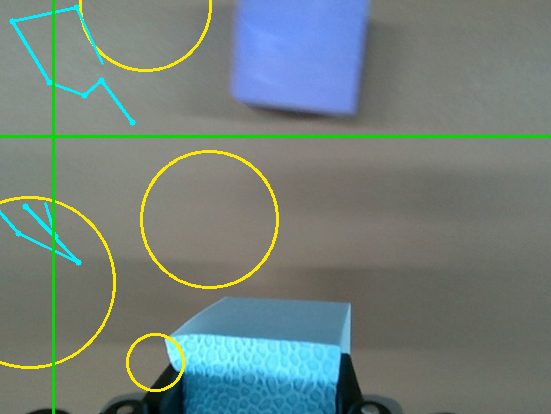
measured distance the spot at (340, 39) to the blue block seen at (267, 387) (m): 0.159
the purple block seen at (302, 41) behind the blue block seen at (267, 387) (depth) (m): 0.064
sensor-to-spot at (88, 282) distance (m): 0.283
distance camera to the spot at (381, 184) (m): 0.269
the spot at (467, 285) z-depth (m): 0.282
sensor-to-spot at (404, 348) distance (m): 0.292
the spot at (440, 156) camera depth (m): 0.264
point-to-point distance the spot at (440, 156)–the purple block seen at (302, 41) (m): 0.126
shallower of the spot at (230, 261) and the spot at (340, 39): spot at (340, 39)
